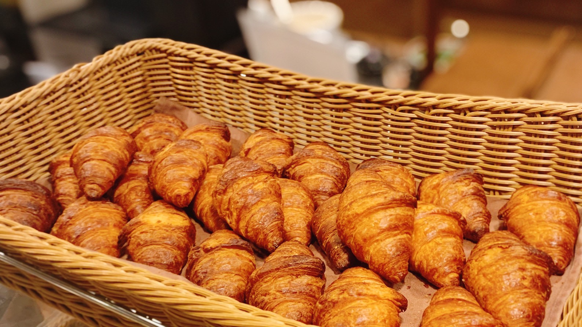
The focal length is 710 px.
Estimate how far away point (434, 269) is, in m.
0.629
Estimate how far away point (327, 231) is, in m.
0.661
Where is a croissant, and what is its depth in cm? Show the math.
Pixel: (377, 223)
Edges: (359, 169), (395, 281)
Apparent span = sqrt((395 - 359)^2 + (281 - 169)^2) = 118 px
Actual span ≈ 10.3 cm
Depth = focal length * actual span / apparent span = 710 * 10.3 / 118 = 62.0 cm
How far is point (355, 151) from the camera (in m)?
0.784
